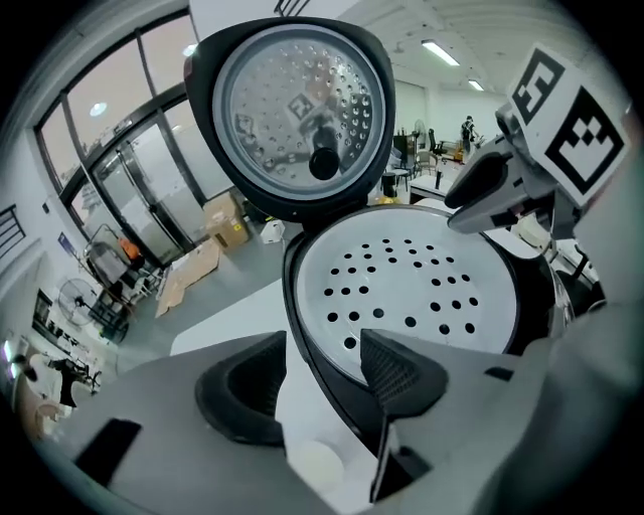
**Question:** Which of point column 410, row 131 and point column 205, row 231 is at the front, depth-wise?
**Answer:** point column 205, row 231

**Question:** Guess how far point column 194, row 188 is from the lens.
**Answer:** 1974 mm

**Question:** Point column 330, row 140 to point column 410, row 131, how far?
**Answer:** 4932 mm

**Question:** Find the distance between point column 330, row 140 and the camera.
**Answer:** 177 mm

